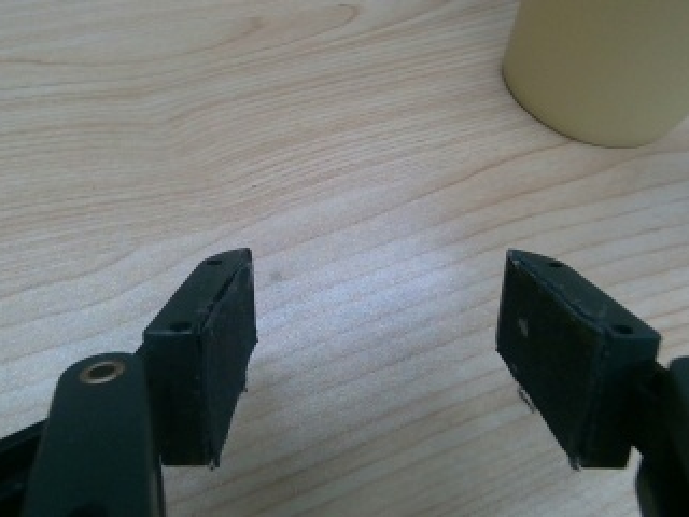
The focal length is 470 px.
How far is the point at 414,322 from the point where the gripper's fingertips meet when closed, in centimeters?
2.2

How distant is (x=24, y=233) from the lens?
130 millimetres

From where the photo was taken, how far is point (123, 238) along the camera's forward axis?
0.132m

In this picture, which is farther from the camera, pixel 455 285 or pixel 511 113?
pixel 511 113

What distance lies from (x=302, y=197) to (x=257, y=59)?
0.067 meters

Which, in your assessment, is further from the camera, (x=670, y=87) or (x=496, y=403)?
(x=670, y=87)

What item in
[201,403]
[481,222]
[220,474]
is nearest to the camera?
[201,403]

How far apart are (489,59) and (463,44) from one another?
0.013 m

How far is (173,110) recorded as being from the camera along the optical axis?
159 millimetres

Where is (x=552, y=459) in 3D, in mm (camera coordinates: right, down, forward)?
(50, 49, 114)

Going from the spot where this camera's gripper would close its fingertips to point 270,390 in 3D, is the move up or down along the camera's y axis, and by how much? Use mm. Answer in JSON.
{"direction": "down", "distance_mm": 25}

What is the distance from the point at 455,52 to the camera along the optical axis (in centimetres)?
19.0

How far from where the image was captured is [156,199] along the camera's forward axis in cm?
14.0

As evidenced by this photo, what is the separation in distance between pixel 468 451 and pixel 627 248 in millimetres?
85

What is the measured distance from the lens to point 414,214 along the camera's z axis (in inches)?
5.80

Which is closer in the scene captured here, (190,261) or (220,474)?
(220,474)

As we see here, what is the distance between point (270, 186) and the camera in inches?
5.79

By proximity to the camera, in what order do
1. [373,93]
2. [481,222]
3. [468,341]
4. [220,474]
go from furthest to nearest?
[373,93], [481,222], [468,341], [220,474]

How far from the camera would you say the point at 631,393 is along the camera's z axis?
2.79 inches

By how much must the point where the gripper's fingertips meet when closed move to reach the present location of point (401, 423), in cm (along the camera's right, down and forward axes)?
(0.7, 3.3, 0.1)

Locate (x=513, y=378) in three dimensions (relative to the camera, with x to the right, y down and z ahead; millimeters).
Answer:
(44, 31, 123)

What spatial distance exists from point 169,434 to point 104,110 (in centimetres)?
12.6

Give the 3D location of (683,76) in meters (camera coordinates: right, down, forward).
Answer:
(0.101, -0.054, 0.140)

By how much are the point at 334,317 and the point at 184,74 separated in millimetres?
109

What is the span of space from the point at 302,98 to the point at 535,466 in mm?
136

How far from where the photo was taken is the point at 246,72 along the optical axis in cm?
17.2

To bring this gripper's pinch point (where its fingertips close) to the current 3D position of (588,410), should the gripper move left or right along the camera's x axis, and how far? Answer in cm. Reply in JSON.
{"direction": "right", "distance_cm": 3.1}
